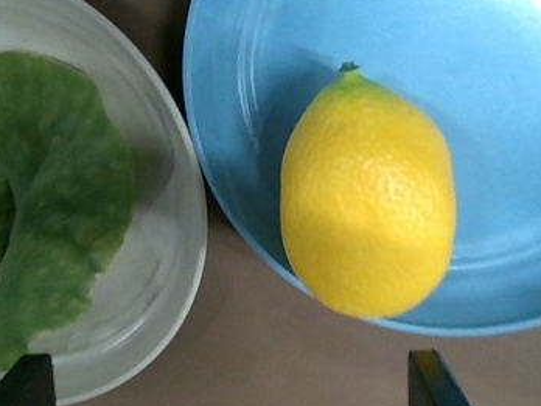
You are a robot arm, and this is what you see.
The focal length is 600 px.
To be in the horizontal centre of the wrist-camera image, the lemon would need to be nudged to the left.
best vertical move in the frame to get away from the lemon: down
